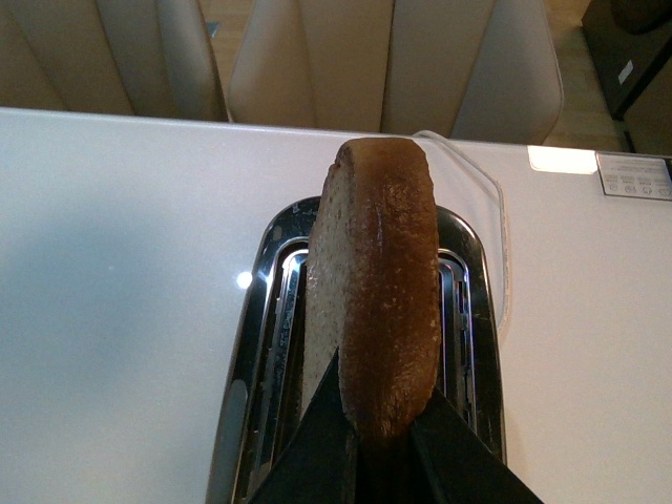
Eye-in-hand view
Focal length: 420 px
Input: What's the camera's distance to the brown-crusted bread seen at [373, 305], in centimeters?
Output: The depth is 7.3 cm.
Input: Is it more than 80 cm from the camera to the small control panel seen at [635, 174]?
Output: no
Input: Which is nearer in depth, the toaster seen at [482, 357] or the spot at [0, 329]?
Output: Looks like the toaster seen at [482, 357].
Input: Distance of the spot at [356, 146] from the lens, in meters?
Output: 0.093 m, roughly.
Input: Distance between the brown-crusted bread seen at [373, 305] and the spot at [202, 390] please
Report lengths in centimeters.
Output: About 39.3 cm.
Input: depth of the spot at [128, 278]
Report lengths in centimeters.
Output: Estimated at 47.7 cm.
